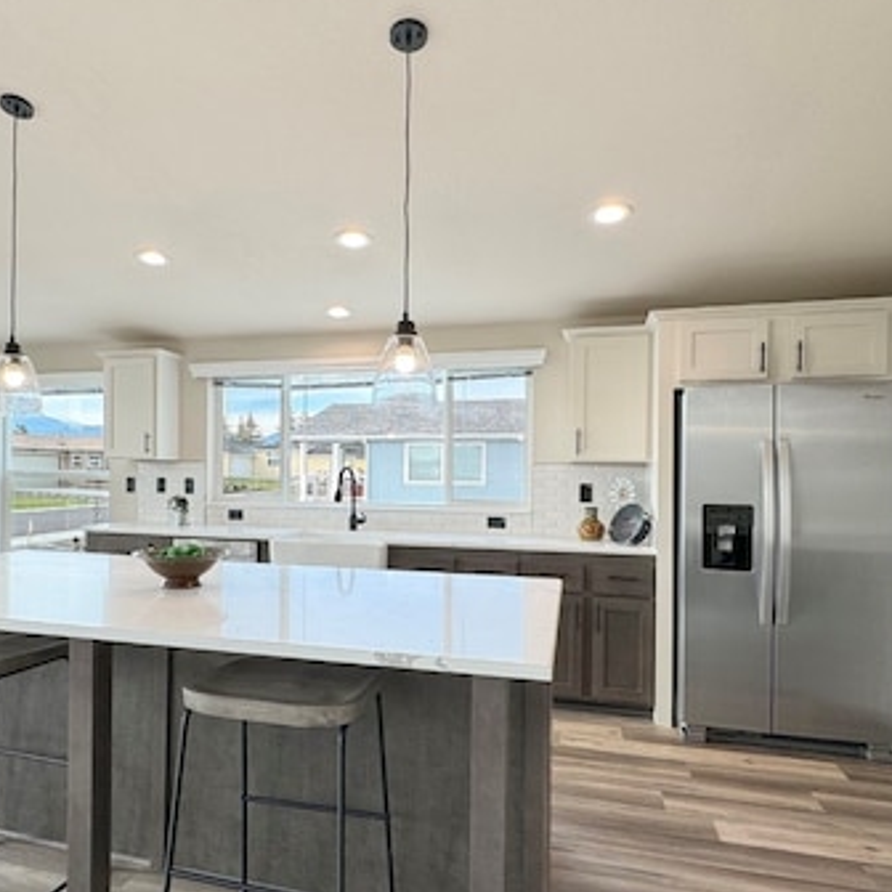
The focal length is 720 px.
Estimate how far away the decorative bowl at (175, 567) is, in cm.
231.5
